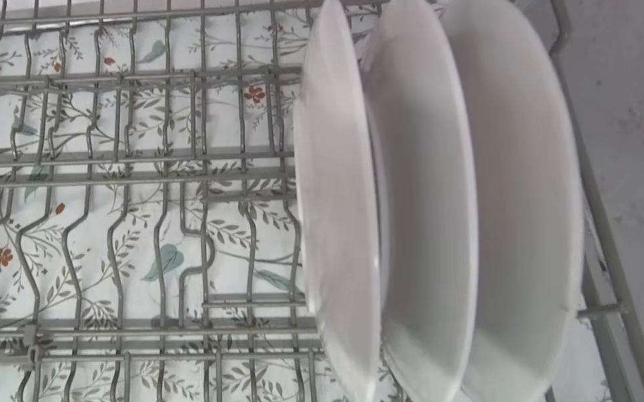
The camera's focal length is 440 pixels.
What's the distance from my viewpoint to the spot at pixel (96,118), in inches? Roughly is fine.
12 in
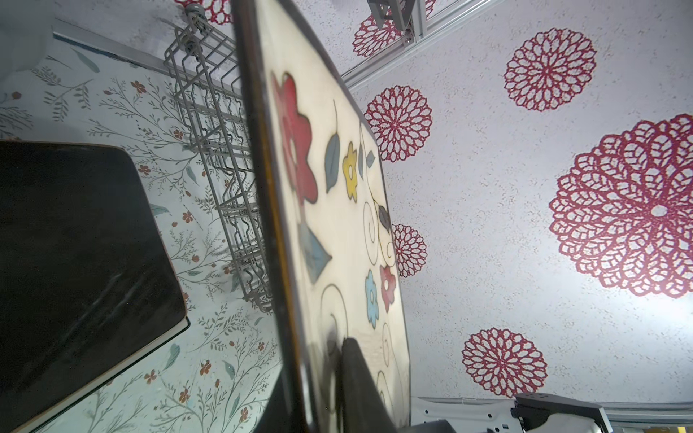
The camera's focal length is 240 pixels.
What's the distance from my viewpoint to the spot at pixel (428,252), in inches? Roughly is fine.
30 in
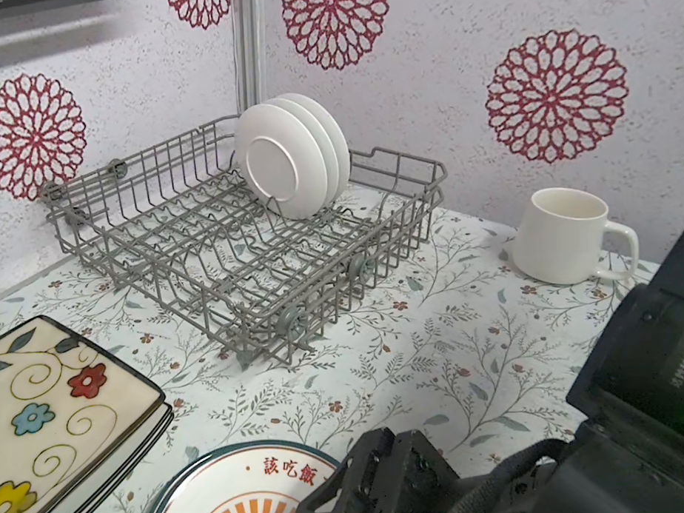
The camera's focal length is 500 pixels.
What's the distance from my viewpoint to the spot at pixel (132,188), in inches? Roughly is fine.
32 in
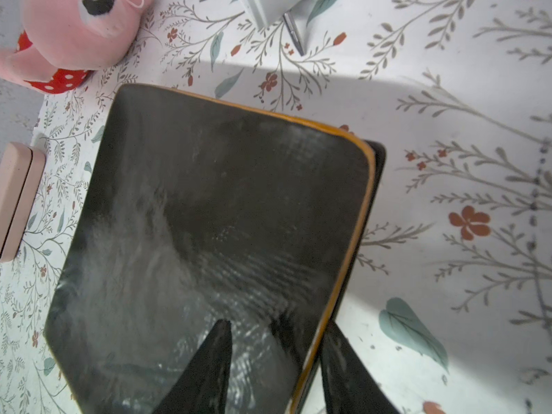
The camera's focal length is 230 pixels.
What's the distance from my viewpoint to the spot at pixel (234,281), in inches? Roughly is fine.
4 in
